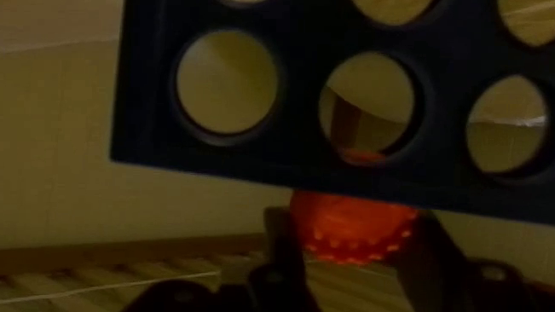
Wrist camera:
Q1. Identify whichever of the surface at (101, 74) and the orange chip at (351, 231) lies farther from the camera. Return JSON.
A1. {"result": "surface at (101, 74)"}

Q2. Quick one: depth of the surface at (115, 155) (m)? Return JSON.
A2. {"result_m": 0.14}

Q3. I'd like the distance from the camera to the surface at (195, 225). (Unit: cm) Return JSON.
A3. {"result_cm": 180}

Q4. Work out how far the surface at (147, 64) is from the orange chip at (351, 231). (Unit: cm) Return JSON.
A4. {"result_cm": 7}

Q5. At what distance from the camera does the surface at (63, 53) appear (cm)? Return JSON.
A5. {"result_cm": 140}

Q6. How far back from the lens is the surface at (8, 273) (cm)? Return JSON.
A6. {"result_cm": 130}

